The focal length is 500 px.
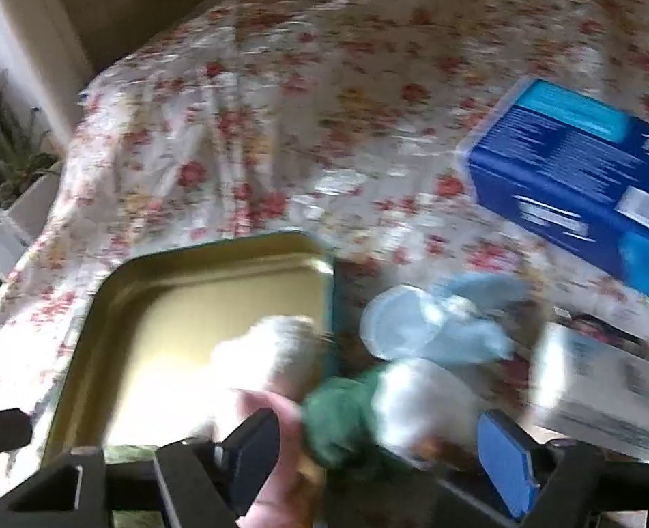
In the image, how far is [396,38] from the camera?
1.493 ft

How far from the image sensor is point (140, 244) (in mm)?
439

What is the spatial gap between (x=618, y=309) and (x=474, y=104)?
0.229m

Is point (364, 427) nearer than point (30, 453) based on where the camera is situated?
Yes

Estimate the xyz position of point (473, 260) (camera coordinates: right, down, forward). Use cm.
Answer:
(9.9, -0.3, 33.2)

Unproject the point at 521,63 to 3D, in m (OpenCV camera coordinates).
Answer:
(0.185, -0.197, 0.442)

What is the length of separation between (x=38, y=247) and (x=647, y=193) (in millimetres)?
512

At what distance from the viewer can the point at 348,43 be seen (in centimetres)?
44.1

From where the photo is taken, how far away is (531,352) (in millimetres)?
264

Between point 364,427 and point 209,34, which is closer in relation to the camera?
point 364,427

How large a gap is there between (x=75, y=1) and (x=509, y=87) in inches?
19.75

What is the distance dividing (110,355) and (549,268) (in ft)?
1.091

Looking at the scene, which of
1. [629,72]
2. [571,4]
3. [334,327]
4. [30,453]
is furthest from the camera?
[571,4]

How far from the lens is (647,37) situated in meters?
0.427

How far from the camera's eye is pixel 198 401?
31.3 centimetres

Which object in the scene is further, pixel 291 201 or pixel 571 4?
pixel 571 4

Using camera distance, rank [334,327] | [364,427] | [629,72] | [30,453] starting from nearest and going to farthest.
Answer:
1. [364,427]
2. [334,327]
3. [30,453]
4. [629,72]

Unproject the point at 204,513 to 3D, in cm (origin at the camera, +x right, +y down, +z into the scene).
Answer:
(-1.8, 3.6, 6.7)

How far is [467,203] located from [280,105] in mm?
178

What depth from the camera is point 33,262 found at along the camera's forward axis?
452 mm

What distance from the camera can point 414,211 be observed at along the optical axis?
0.370m

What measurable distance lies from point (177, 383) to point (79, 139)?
1.005 feet

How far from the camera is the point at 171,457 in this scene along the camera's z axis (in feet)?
0.282
